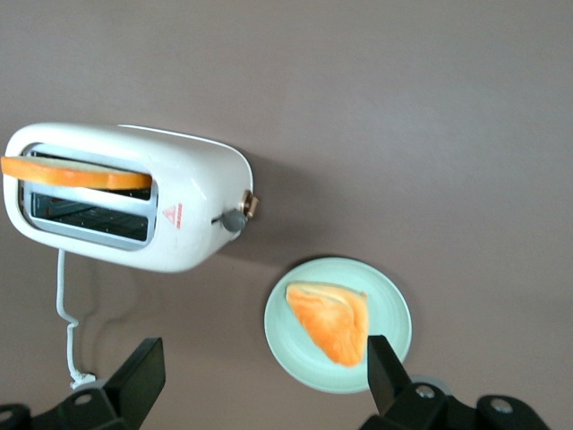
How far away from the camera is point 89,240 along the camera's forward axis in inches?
13.80

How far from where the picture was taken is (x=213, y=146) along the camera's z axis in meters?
0.43

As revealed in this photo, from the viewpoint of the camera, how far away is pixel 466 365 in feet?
1.56

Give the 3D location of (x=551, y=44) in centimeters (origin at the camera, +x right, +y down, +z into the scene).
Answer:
(29.8, -19.5, 39.0)

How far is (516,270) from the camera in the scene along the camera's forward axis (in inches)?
17.46

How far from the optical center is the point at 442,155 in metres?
0.43

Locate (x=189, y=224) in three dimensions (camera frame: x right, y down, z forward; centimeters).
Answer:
(-9.4, 0.8, 32.2)

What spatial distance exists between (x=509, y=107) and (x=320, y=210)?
0.855 ft

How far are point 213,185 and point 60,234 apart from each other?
0.559ft

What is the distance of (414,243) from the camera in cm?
45.6

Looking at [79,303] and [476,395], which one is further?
[79,303]

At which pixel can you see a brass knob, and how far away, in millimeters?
(250, 206), 437 millimeters

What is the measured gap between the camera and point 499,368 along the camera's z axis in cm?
47.1

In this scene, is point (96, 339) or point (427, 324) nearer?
point (427, 324)

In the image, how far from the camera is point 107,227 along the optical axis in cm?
35.3

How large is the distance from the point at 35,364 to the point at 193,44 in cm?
59.0

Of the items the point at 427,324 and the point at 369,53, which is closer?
the point at 369,53

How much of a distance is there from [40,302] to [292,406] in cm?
44.2
